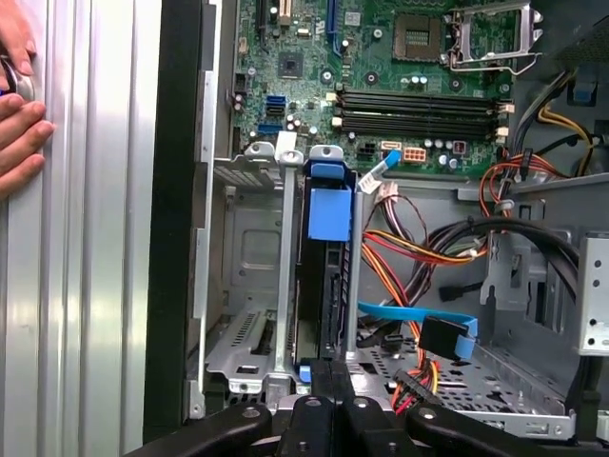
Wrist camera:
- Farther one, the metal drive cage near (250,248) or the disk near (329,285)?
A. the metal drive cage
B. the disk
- A.
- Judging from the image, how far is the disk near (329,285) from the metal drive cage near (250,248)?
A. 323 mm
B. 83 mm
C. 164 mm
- C.
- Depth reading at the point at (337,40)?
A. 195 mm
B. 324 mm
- B.
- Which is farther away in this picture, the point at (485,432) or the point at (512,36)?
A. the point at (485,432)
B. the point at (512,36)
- B.
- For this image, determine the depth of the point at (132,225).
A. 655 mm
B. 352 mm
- B.
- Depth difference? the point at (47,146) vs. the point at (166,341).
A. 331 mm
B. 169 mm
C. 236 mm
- B.
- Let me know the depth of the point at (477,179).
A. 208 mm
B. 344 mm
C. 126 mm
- B.
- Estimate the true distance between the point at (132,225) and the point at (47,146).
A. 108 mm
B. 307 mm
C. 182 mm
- A.
